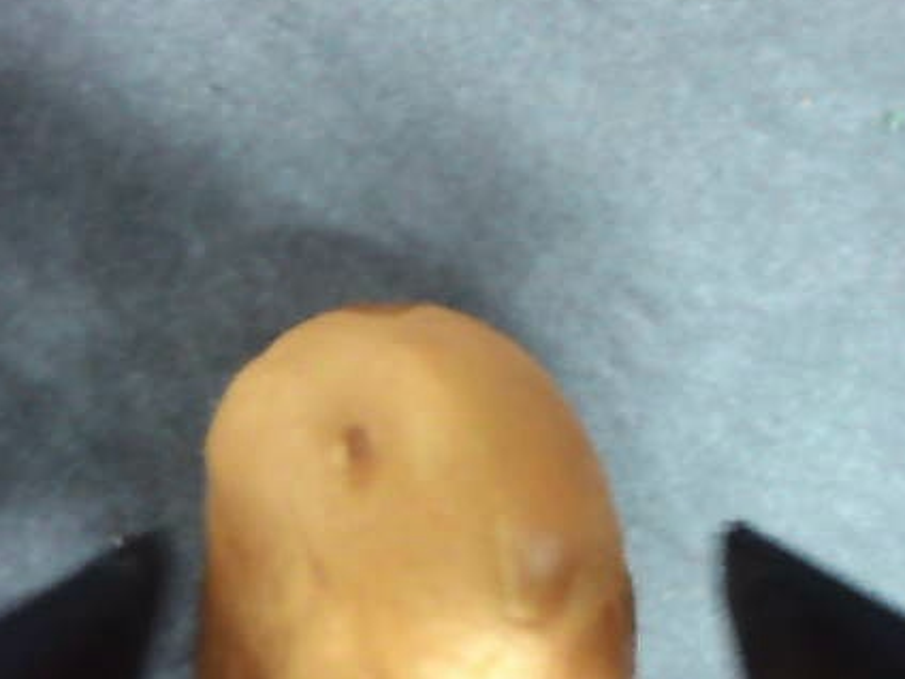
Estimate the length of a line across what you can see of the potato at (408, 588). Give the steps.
Physical span ≈ 5.2 cm
Opposite edges: (203, 588), (630, 588)
Span in the image = 630 − 203 = 427 px
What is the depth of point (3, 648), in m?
0.10
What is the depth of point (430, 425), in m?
0.11
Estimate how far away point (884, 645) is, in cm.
9.6
